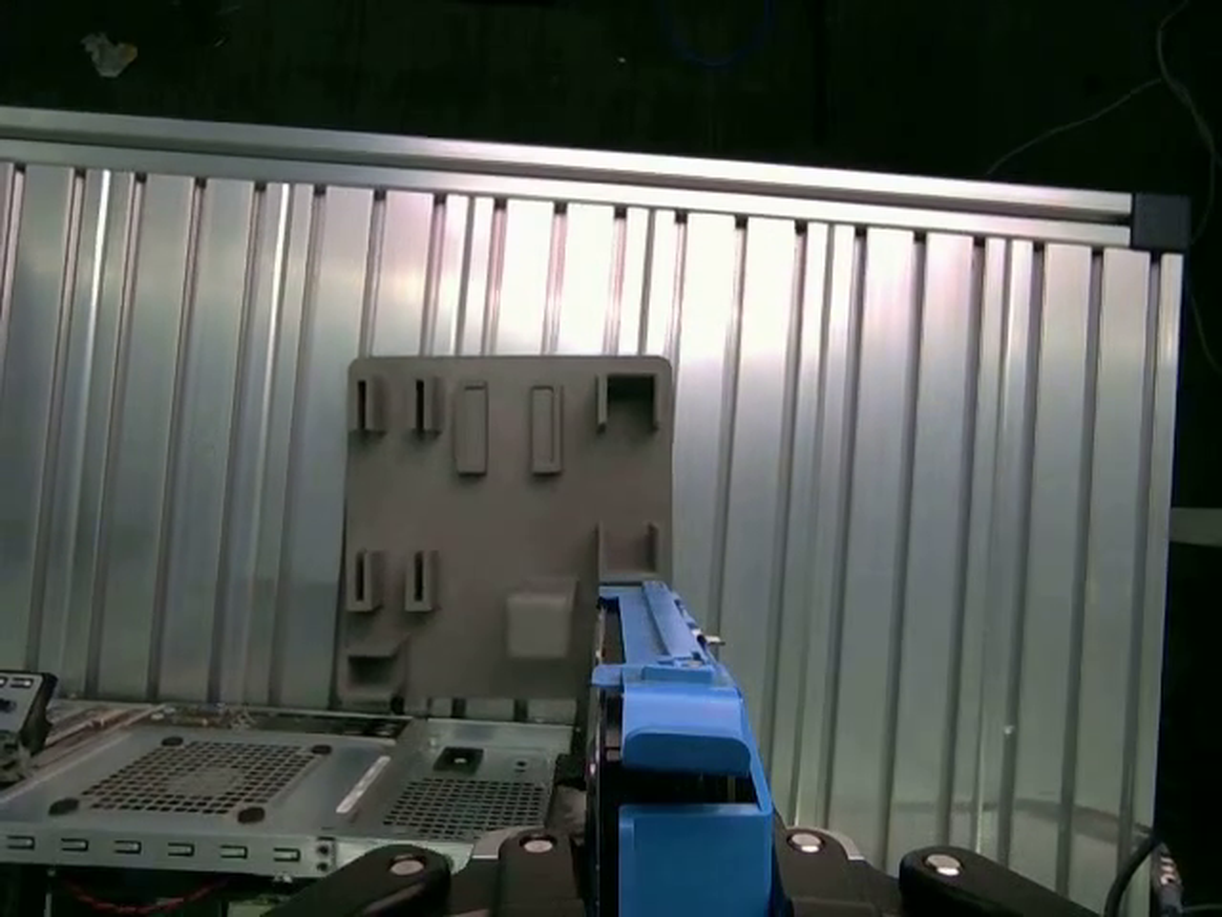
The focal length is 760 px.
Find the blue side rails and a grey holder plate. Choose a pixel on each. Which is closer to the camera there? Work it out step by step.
Blue side rails: pixel (673, 755), depth ≈ 10.7 cm
Grey holder plate: pixel (506, 537), depth ≈ 47.8 cm
Compare the depths: 10.7 < 47.8
Answer: blue side rails
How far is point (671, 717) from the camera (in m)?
0.110
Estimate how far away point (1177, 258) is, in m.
0.497
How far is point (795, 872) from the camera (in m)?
0.104
